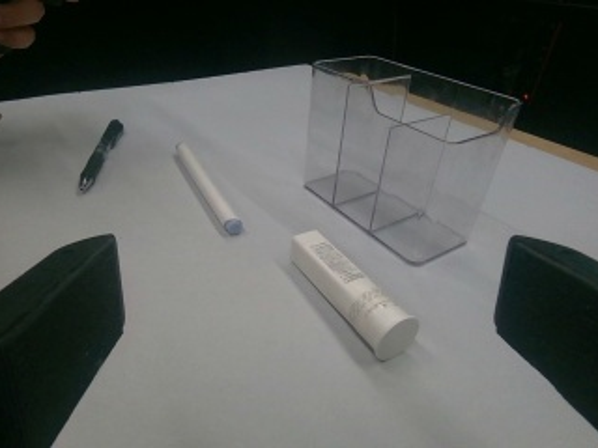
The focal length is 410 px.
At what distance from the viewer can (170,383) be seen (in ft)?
0.59

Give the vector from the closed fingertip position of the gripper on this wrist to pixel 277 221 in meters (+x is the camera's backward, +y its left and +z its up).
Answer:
(-0.189, 0.016, 0.009)

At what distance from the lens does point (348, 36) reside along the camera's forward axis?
3.861ft

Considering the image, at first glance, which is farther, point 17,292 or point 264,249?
point 264,249

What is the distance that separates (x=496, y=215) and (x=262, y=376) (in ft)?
0.78

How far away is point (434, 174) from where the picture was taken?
0.23 meters

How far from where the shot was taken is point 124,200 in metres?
0.31

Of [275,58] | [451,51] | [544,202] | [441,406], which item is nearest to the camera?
[441,406]

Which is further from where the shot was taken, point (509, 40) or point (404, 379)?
point (509, 40)

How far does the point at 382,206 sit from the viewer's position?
274mm

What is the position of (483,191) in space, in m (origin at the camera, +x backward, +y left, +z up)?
(-0.266, -0.115, 0.021)

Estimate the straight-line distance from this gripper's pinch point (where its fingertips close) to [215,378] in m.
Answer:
0.11

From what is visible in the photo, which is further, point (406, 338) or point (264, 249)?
point (264, 249)

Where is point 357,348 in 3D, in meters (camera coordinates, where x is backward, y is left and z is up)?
(-0.211, -0.030, -0.064)

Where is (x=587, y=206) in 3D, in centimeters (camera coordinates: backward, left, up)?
(-35.9, -24.0, 1.5)

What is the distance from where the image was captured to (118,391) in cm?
17.5

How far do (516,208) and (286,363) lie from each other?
24.8cm

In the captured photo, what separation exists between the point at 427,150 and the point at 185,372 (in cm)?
17.2

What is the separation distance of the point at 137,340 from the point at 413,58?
4.696ft

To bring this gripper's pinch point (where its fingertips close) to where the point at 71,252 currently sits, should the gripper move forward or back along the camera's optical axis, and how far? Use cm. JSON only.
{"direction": "back", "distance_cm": 4.0}

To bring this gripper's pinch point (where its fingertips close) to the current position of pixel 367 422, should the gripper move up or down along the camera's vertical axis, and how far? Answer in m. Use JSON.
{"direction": "down", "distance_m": 0.079}

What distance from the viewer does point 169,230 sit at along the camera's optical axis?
0.28 metres

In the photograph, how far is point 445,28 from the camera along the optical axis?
4.210ft

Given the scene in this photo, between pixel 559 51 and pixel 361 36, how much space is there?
52.3cm

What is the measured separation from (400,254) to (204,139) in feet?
0.81

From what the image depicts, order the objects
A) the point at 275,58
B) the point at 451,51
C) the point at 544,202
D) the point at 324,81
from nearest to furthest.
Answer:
1. the point at 324,81
2. the point at 544,202
3. the point at 275,58
4. the point at 451,51

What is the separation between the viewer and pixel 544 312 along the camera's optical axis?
0.08 metres
